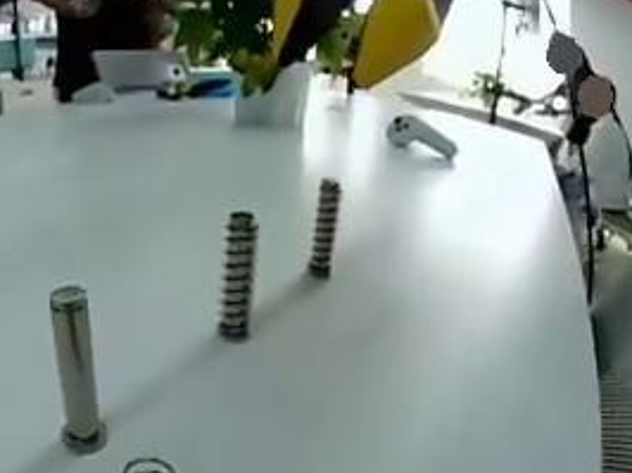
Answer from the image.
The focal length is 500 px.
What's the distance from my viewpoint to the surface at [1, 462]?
Close to 0.135 m.
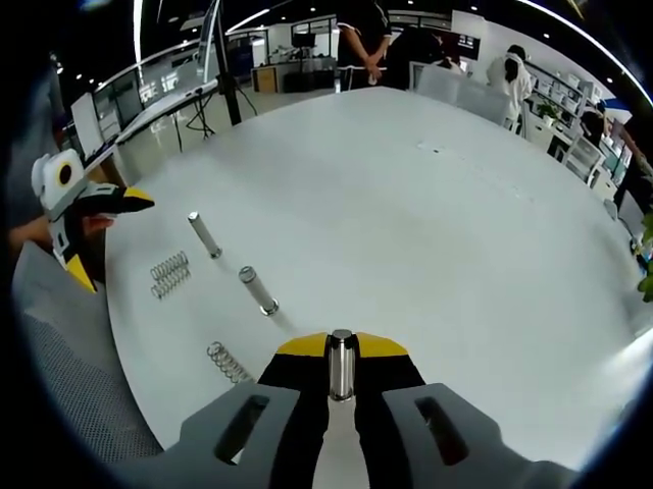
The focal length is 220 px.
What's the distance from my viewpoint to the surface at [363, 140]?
Close to 0.391 m.
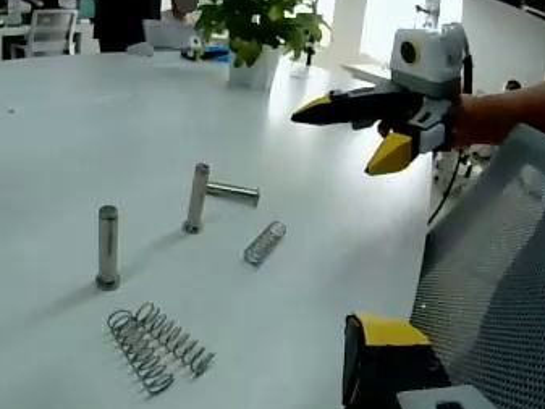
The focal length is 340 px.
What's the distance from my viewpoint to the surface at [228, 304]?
Close to 0.224 m.
